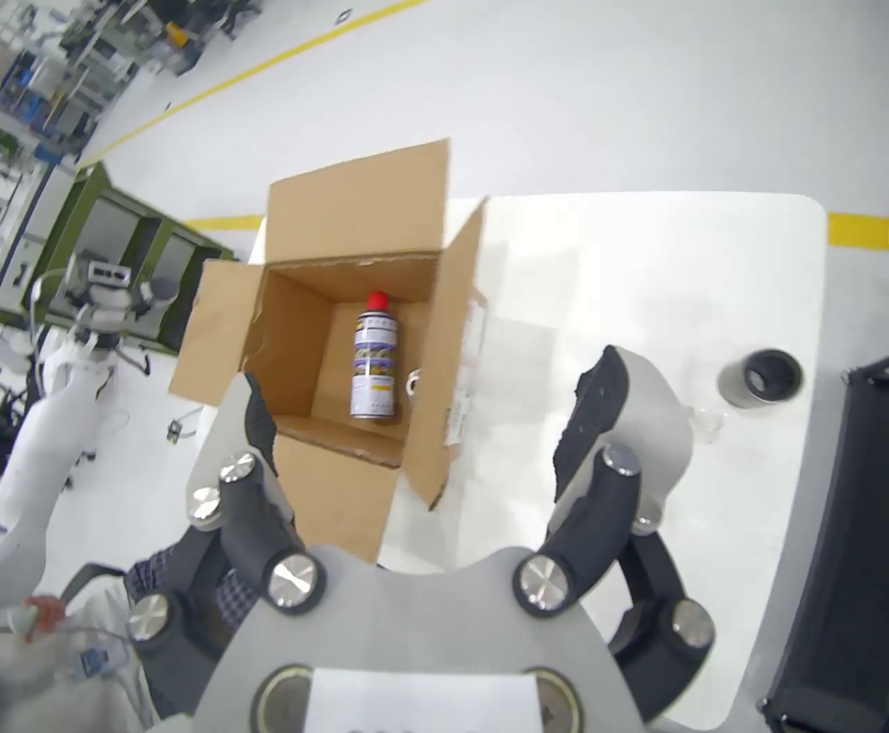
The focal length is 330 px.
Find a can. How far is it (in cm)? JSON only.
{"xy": [374, 361], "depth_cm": 48.6}
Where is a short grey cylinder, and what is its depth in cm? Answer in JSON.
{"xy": [767, 378], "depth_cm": 28.9}
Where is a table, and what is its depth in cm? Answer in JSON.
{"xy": [625, 264], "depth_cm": 42.4}
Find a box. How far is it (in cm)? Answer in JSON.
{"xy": [361, 202], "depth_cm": 40.4}
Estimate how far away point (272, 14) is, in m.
2.982
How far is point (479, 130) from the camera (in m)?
1.466
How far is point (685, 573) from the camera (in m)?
0.333
